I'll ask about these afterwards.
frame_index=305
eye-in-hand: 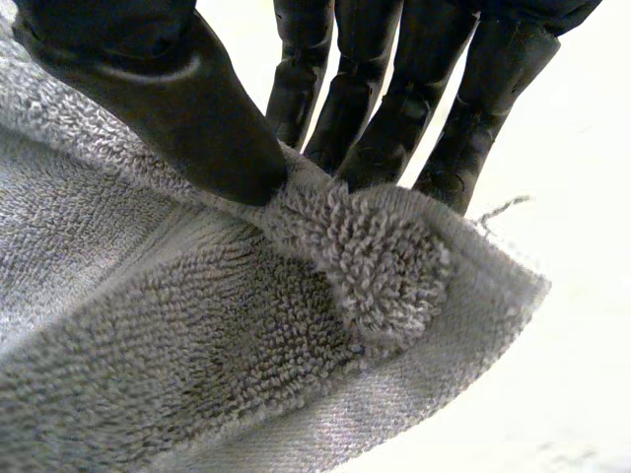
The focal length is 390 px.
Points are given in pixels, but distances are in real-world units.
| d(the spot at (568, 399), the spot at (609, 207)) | 28.5cm |
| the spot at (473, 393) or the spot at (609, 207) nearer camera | the spot at (609, 207) |
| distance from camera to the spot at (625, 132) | 52.6cm |
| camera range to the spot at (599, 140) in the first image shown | 53.8cm |
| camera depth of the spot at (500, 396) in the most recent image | 60.4cm |
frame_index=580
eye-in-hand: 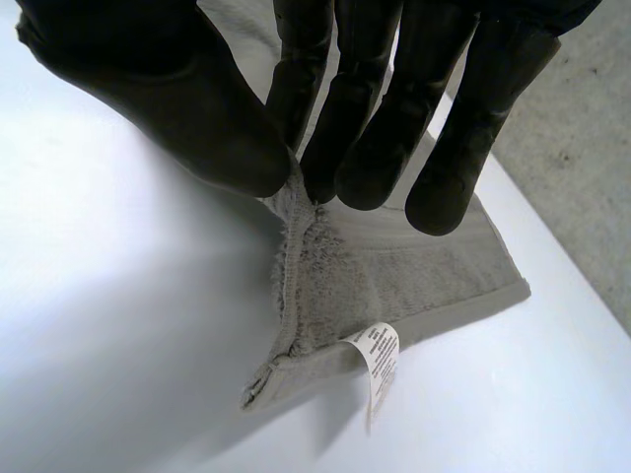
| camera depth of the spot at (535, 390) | 33.1cm |
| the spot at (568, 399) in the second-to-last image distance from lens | 56.5cm |
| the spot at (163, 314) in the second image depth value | 18.9cm |
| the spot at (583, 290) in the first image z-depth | 55.3cm |
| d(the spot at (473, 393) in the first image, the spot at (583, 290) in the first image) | 22.8cm |
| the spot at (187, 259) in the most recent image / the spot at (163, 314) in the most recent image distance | 3.3cm |
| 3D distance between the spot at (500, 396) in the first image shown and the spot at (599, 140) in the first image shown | 40.7cm |
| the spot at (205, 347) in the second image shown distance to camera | 19.1cm |
